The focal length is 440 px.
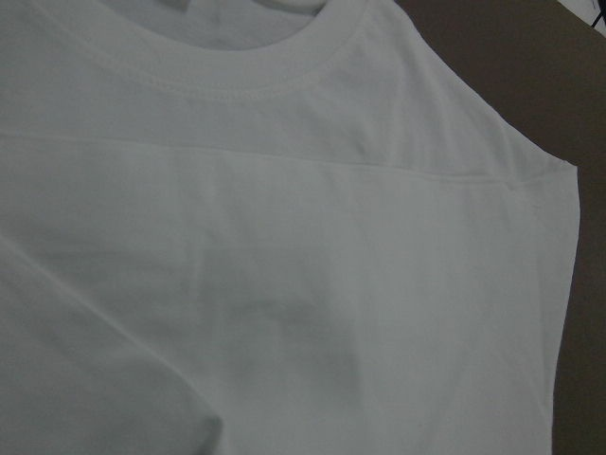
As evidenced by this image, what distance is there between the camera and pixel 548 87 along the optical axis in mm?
333

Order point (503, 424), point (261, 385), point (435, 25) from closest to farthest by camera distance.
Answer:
point (261, 385) < point (503, 424) < point (435, 25)

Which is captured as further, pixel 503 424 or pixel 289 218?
pixel 503 424

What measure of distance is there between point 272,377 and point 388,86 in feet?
0.55

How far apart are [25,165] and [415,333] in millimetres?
176

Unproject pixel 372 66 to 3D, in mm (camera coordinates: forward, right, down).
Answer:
(244, 38, -89)

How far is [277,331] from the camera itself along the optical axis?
0.18 metres

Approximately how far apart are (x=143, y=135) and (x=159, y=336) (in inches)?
3.07

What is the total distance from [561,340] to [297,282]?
17.8 cm

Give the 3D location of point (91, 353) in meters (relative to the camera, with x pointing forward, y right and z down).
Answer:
(0.144, -0.070, 0.042)

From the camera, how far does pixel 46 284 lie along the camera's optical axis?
143mm

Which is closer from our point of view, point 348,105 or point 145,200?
point 145,200

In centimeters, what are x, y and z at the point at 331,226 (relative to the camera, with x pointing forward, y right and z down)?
(20.4, 1.3, 0.0)

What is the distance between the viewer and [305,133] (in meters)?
0.21

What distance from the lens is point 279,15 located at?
22.3 cm

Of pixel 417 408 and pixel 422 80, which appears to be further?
pixel 422 80

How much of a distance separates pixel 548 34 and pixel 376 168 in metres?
0.24

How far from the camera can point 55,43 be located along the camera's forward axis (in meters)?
0.17

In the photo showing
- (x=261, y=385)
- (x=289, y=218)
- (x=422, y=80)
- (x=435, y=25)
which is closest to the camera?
(x=261, y=385)

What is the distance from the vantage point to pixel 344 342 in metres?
0.19

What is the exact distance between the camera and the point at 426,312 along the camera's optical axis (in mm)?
217

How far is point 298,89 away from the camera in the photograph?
0.22 meters
